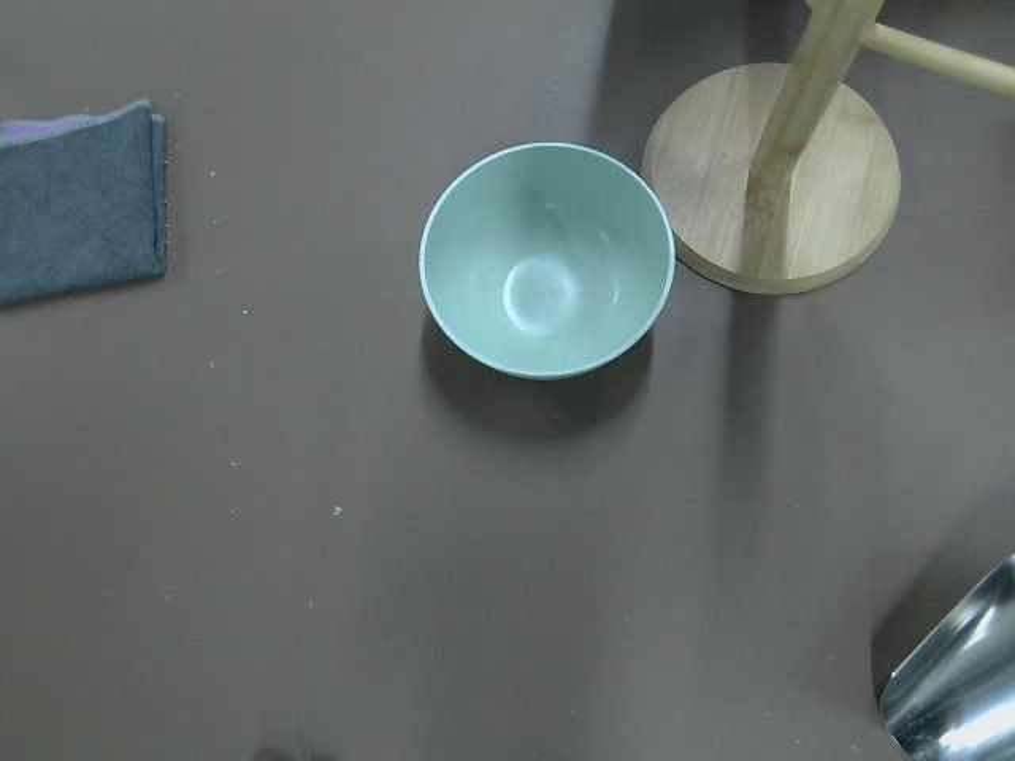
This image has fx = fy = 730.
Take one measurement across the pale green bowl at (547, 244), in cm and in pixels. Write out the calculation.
Real span ≈ 13.2 cm
Edges: (433, 316), (659, 203)
Apparent span = √((659 - 433)² + (316 - 203)²) = 253 px
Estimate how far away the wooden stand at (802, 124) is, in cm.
43.8
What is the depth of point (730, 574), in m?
0.388
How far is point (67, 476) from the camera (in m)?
0.430
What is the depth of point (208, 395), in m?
0.437
